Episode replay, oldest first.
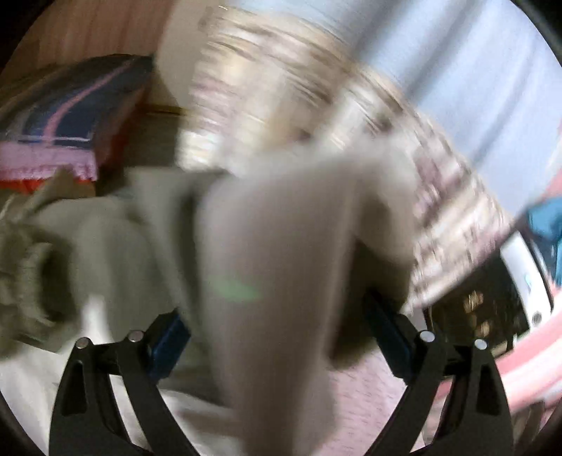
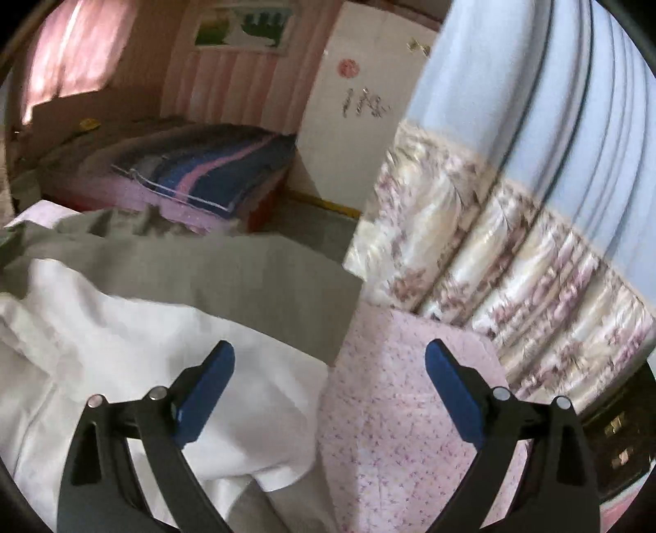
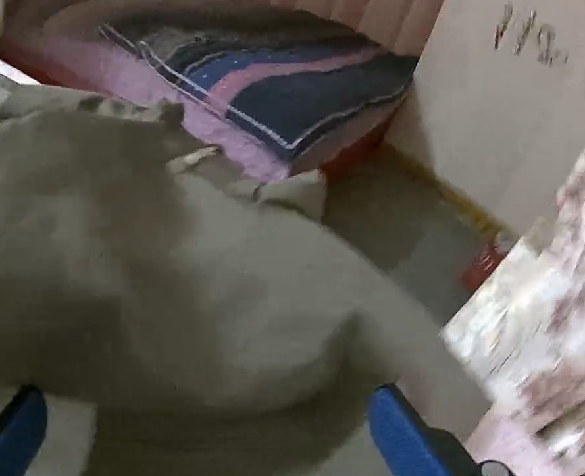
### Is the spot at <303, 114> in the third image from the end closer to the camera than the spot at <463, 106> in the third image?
yes

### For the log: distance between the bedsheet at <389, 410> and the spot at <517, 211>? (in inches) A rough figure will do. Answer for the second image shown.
11 in

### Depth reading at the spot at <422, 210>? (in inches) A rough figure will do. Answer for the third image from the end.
14 in

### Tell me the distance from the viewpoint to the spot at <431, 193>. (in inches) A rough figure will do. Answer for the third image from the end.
13 in

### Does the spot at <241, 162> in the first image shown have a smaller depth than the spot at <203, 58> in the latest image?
yes

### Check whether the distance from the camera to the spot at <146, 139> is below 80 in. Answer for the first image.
yes

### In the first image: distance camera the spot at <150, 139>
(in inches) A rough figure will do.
56 in

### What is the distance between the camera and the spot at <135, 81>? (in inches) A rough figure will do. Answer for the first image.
37 in

